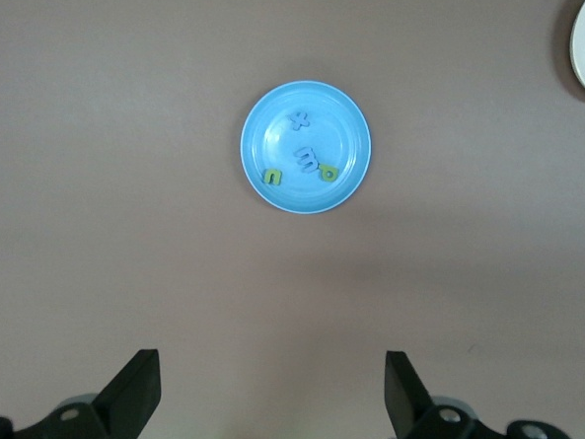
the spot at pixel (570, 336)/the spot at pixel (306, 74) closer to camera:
the spot at pixel (306, 74)
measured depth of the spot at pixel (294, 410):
0.691 meters
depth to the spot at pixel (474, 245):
0.654 meters
